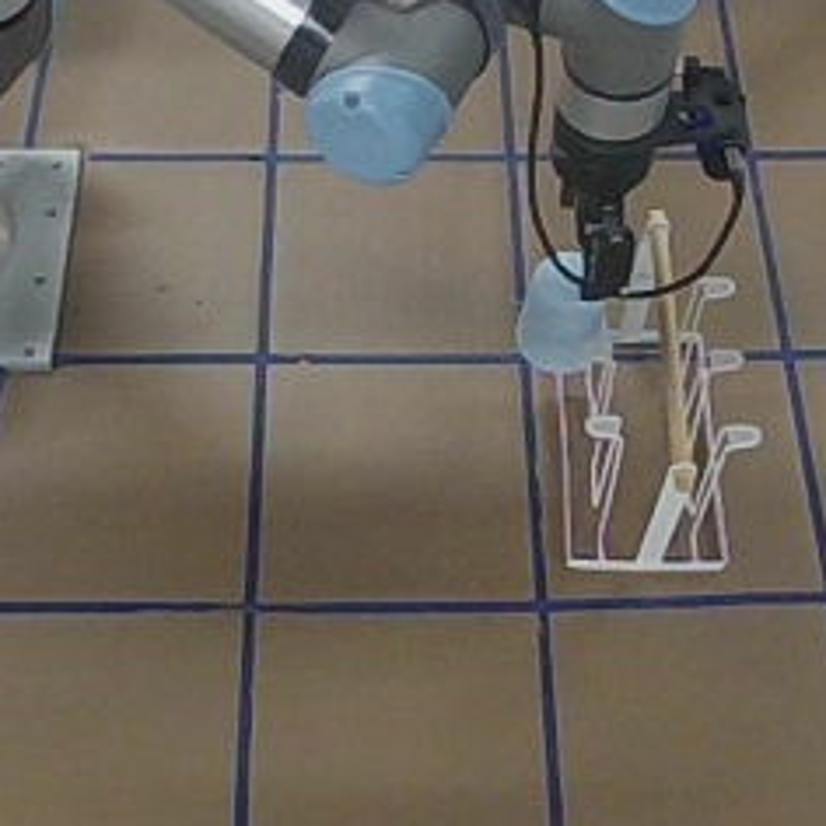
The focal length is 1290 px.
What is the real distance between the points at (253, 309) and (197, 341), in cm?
6.2
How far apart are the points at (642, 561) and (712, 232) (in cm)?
36.7
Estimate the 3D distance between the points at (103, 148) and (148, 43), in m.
0.154
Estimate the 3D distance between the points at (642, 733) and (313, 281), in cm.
51.1
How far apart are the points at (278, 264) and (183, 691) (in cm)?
42.4
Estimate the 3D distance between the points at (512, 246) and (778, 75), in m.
0.365
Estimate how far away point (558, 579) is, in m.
1.074
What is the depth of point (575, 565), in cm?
108.2
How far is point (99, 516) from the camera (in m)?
1.109
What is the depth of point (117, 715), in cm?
102.1
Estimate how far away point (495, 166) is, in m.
1.297
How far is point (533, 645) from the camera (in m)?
1.047
